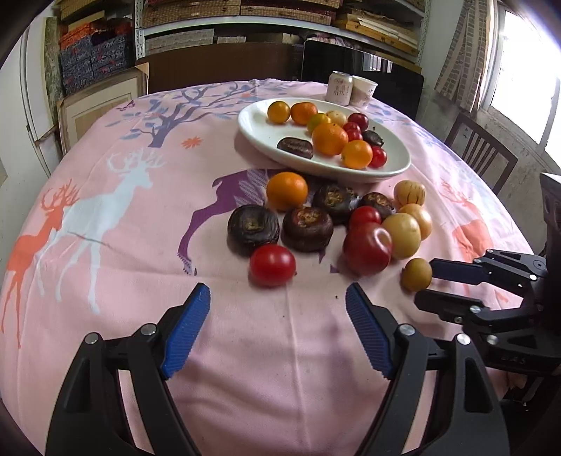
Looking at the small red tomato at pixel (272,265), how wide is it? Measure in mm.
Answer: 31 millimeters.
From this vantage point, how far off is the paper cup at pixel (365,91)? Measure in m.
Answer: 0.445 meters.
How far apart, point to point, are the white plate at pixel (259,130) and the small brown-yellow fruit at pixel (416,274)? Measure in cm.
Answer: 26.8 centimeters.
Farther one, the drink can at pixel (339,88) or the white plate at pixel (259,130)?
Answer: The drink can.
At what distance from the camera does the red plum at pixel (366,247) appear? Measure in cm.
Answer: 14.0 centimeters.
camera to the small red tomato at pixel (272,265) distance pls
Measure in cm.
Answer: 13.8 centimeters.
